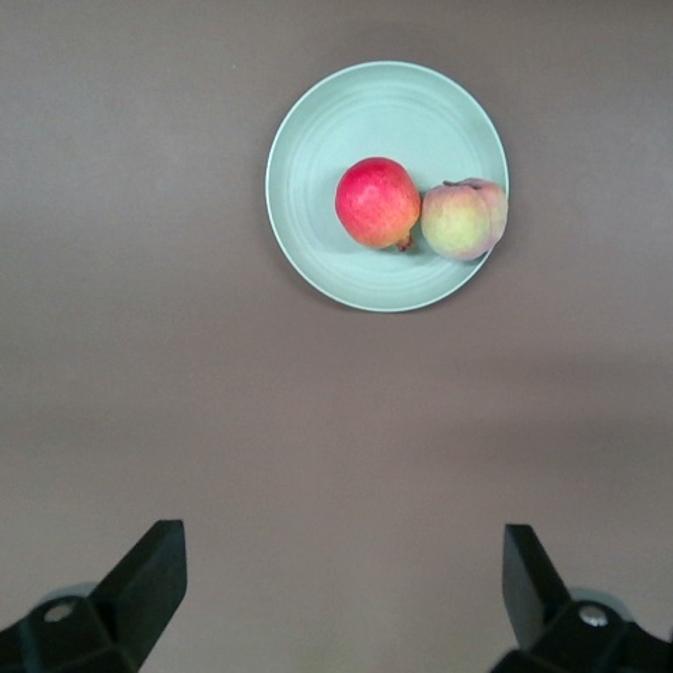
Quick one: lateral offset from the jaws to the plate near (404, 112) in millimetres? Return JSON. Positive means right.
Answer:
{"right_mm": 33}
Give the lateral move that would center the gripper on the fruit near (376, 196). In millimetres, please. Return JSON. Use signs: + is right.
Answer:
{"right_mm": 7}
In the camera's picture, would you move the gripper up or down to point at the plate? Return JSON.
Answer:
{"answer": "up"}
In the gripper frame, where vertically is the fruit near (376, 196) compared with the gripper's line of pointing in millimetres? Return JSON. Positive means down.
Answer:
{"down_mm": -145}
